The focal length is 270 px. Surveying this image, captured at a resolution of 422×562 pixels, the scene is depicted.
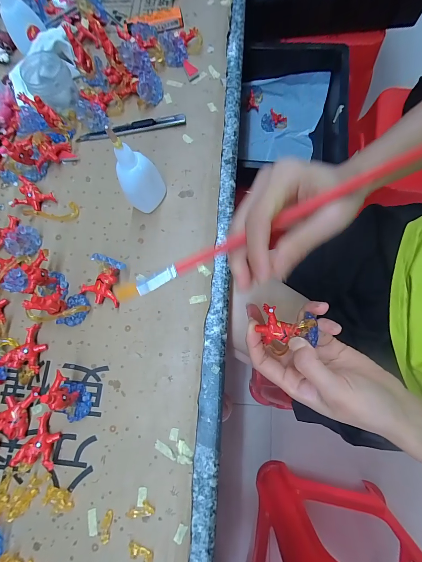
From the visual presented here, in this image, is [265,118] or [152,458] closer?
[152,458]

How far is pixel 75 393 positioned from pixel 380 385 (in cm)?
27.4

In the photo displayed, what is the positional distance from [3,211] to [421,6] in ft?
3.324

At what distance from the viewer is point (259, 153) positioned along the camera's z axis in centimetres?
63.1

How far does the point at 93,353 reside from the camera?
0.923 ft

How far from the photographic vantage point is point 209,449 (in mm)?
251

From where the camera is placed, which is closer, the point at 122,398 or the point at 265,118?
the point at 122,398

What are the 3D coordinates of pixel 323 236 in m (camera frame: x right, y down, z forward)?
(0.082, -0.031, 0.195)

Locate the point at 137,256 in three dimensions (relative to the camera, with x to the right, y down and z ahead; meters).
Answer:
(-0.082, -0.026, 0.308)

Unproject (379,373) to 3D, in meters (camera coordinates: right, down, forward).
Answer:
(0.147, 0.082, 0.223)

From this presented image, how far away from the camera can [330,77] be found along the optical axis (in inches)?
24.28

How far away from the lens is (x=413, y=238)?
33.0cm

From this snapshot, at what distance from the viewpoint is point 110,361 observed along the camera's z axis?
277 mm

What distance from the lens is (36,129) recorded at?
0.349 meters

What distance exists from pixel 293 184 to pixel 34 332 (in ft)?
0.954

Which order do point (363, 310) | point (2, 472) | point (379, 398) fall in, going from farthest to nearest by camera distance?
point (363, 310), point (2, 472), point (379, 398)

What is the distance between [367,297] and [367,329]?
0.048 meters

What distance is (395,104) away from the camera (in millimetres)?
685

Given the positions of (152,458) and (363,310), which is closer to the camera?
(152,458)

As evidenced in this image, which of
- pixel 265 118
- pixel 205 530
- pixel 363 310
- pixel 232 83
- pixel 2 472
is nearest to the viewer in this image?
pixel 205 530

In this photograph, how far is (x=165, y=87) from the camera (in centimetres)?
37.4

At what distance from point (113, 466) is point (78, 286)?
0.188 metres

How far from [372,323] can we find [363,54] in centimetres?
80.1
